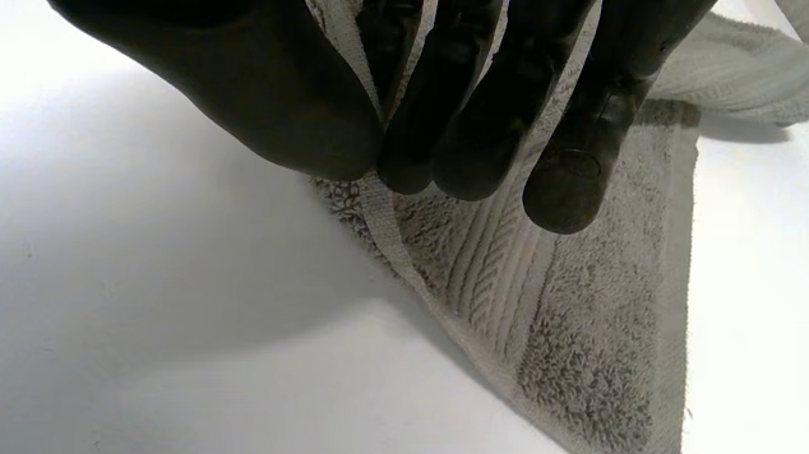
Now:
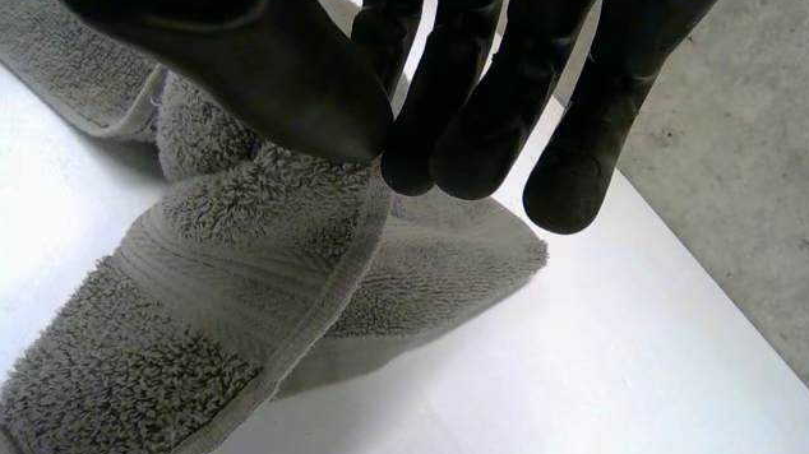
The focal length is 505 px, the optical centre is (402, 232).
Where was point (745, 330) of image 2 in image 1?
out of view
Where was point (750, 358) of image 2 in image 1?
out of view
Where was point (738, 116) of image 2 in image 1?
out of view
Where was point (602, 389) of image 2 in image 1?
out of view
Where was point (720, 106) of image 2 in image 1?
out of view
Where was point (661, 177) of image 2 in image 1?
out of view
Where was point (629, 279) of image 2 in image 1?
out of view
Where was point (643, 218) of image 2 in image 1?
out of view
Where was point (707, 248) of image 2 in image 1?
out of view
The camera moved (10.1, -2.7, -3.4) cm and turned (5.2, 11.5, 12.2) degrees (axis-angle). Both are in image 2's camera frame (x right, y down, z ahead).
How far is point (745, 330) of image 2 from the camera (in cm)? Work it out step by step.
Match in image 1: out of view, so can't triangulate
Depth ≈ 60.8 cm
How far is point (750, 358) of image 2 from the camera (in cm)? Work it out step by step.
Match in image 1: out of view, so can't triangulate
Depth ≈ 56.0 cm
